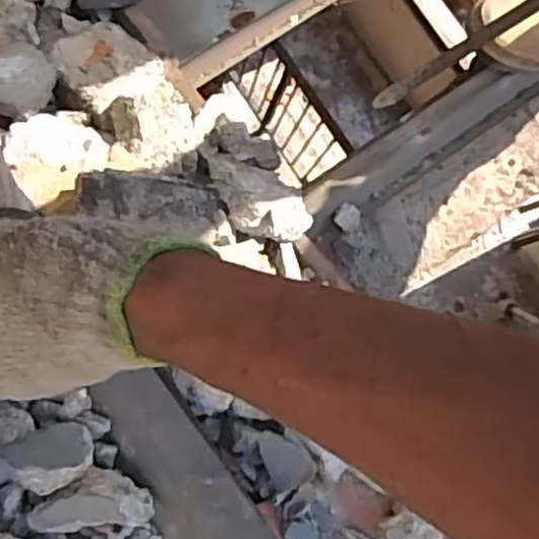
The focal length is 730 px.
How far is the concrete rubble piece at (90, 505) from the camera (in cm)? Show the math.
Opposite edges: (26, 516), (154, 507)
True span ≈ 8.2 cm
Span in the image = √((154 − 26)² + (516 − 507)²) = 128 px
Depth = focal length × true span / span in the image = 730 × 8.2 / 128 = 46.8 cm
